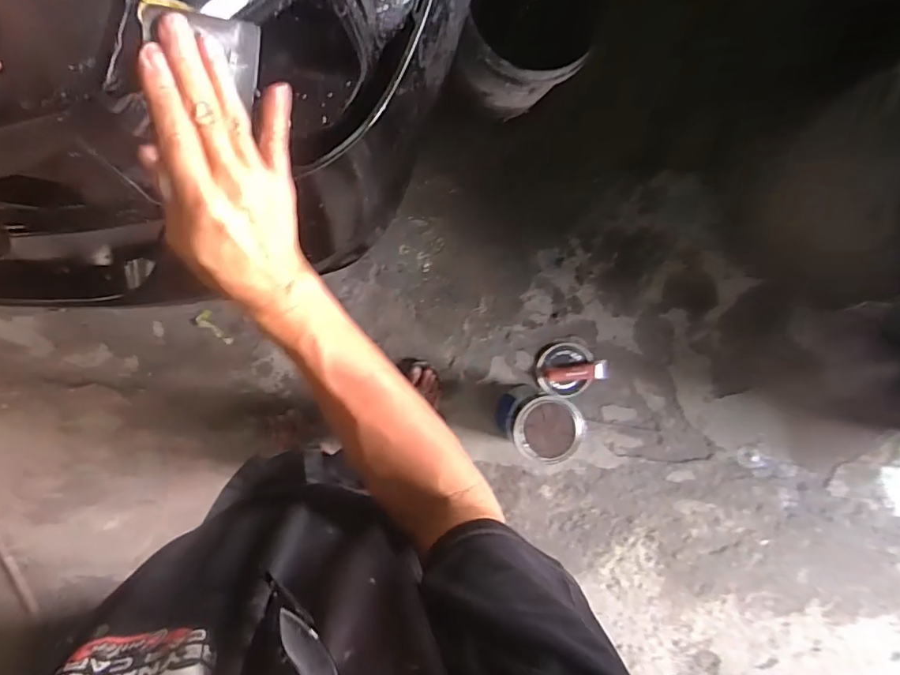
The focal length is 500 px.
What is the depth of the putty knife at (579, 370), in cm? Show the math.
Edges: (545, 377), (607, 369)
Real size parallel to the image plane ≈ 16.3 cm
Size in pixels = sqrt((607 - 545)^2 + (377 - 369)^2) = 63 px
Distance = focal length * real size / size in pixels = 500 * 16.3 / 63 = 129.4 cm
